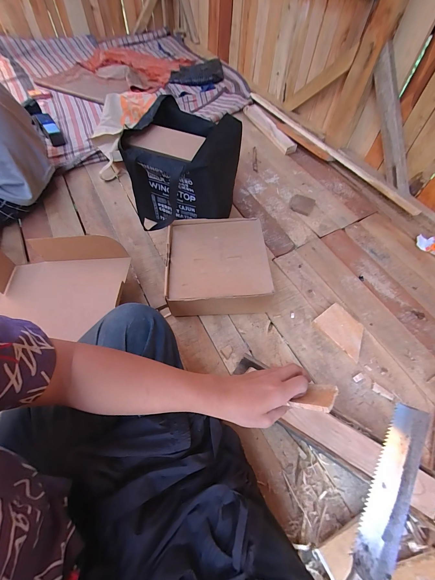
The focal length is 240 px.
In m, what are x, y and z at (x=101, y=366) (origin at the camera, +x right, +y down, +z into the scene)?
(-0.154, 0.102, 0.324)

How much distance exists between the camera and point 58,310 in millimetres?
617

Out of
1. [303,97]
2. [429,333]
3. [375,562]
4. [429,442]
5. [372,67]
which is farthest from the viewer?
[303,97]

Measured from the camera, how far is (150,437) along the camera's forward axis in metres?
0.35

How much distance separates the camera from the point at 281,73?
108.1 centimetres

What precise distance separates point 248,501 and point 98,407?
0.24 m

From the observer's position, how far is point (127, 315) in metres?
0.41

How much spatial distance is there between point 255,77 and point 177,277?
4.191 ft

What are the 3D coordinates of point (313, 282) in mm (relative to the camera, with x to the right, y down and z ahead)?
(283, -23, 722)

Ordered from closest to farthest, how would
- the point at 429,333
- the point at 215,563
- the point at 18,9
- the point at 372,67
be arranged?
the point at 215,563, the point at 429,333, the point at 372,67, the point at 18,9

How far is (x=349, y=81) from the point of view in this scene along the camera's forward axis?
2.765ft

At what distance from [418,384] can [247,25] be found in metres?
1.60

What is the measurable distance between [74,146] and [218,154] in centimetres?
93.6

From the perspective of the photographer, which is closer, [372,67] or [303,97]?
[372,67]

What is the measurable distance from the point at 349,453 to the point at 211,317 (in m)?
0.41

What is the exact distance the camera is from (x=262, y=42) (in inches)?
44.24

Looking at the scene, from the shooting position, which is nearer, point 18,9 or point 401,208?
point 401,208

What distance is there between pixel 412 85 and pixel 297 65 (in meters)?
0.49

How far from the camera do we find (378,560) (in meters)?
0.25

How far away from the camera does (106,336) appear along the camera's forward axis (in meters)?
0.40

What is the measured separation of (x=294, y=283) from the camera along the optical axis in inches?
28.52

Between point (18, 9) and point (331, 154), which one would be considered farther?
point (18, 9)

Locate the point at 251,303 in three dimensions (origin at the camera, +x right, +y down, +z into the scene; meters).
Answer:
(0.087, 0.033, 0.614)
